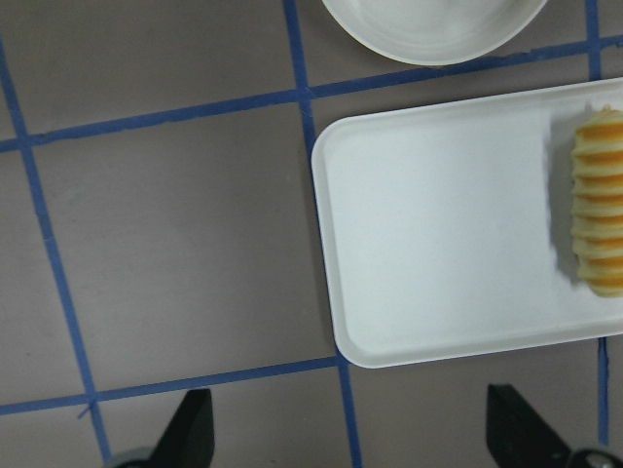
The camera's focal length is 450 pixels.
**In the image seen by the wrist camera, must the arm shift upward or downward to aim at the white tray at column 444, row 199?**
Up.

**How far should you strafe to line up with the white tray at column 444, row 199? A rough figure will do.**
Right: 0.10 metres.

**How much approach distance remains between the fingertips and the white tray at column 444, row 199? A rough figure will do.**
0.24 metres.

